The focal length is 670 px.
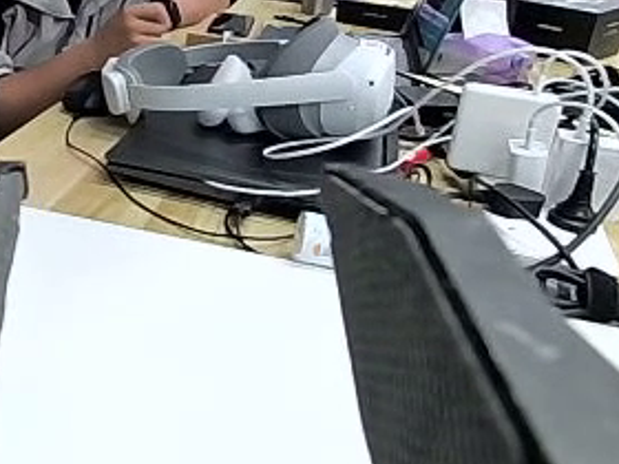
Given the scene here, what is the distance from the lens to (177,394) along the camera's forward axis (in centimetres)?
36.1

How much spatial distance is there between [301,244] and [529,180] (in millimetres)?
220

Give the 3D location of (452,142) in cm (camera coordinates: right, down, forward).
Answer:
(12.8, -8.4, 64.8)

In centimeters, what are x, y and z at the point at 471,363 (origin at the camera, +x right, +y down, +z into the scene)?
(1.4, 1.1, 6.4)

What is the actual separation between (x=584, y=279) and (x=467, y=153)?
176mm

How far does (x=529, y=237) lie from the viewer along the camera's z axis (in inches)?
21.68

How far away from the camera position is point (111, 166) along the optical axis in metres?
0.567

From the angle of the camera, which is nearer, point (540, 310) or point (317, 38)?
point (540, 310)

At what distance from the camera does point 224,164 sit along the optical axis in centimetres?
59.2

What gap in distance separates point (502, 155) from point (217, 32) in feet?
2.104

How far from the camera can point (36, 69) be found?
2.922 feet

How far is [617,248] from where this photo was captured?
0.630m

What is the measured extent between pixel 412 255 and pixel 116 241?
0.434 meters

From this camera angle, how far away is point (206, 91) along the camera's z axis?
2.008 ft

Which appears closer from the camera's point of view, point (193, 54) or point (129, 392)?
point (129, 392)

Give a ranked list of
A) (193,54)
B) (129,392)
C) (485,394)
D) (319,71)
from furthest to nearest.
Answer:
(193,54) → (319,71) → (129,392) → (485,394)

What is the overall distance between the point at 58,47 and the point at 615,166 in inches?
30.51

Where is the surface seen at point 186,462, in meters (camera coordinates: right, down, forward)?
(-0.059, 0.109, 0.325)

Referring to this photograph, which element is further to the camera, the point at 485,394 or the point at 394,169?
the point at 394,169

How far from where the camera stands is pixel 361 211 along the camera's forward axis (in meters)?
0.087

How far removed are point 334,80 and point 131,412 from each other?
365mm

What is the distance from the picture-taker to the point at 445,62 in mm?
1059

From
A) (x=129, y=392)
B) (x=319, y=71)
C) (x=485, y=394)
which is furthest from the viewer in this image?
(x=319, y=71)
